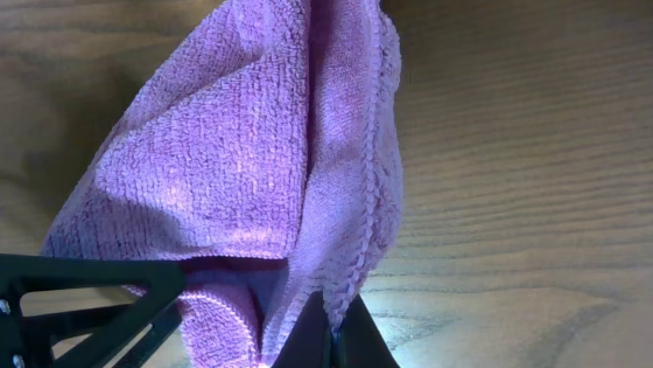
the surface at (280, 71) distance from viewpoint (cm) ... 15.8
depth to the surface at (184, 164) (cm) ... 17.0
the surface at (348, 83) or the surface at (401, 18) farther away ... surface at (401, 18)
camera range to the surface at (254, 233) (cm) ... 17.8
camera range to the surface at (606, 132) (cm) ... 18.9
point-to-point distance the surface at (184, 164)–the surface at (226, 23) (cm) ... 6.9
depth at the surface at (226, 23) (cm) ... 17.8
